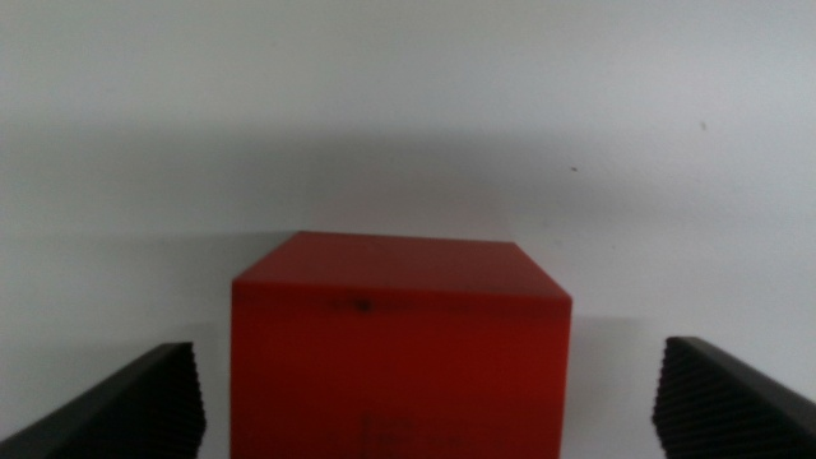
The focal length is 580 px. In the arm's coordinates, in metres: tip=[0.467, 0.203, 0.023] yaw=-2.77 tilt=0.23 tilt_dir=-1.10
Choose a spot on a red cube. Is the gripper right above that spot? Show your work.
Red cube: pixel (398, 341)
Where the gripper would land: (440, 382)
Offset right in the image ≈ -0.007 m
Offset up in the image ≈ 0.017 m
Image right, in the arm's axes = (cos(yaw), sin(yaw)) = (cos(-2.77), sin(-2.77)) = (-0.932, -0.363)
Image up, in the arm's axes = (-sin(yaw), cos(yaw)) = (0.363, -0.932)
Move = offset right × image right + offset up × image up = -0.007 × (-0.932, -0.363) + 0.017 × (0.363, -0.932) = (0.013, -0.013) m
Target = tip + move = (0.467, 0.203) + (0.013, -0.013) = (0.480, 0.190) m
Distance to move = √(0.013² + (-0.013)²) = 0.018 m
Lined up (within 0.02 m)? 0.018 < 0.02, so yes
